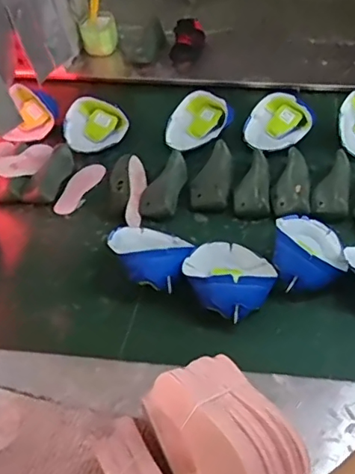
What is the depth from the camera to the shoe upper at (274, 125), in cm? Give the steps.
Opposite edges: (245, 122), (313, 122)
True span across the view ~ 15.0 cm
Span in the image = 313 - 245 = 68 px
Focal length ~ 530 px
Distance from the camera = focal length * true span / span in the image = 530 * 15.0 / 68 = 116.9 cm
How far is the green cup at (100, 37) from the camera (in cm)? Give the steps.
Opposite edges: (102, 11), (102, 57)
True span across the view ~ 12.0 cm
Span in the image = 57 - 11 = 46 px
Distance from the camera = focal length * true span / span in the image = 530 * 12.0 / 46 = 138.3 cm
